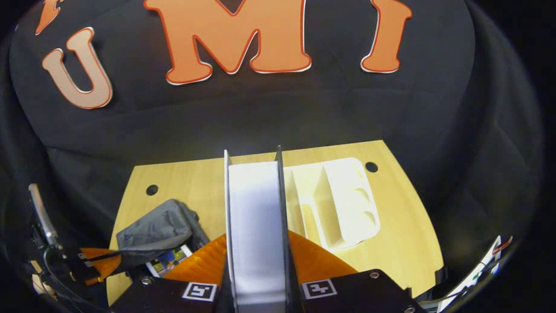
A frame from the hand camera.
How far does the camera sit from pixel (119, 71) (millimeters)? 336
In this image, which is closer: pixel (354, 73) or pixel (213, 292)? pixel (213, 292)
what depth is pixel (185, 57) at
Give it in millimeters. 360
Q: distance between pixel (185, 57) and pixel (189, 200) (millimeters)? 503
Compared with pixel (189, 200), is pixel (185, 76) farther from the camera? Nope
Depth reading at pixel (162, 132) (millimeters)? 554
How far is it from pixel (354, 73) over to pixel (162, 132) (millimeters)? 642
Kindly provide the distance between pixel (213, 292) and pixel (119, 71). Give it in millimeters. 578
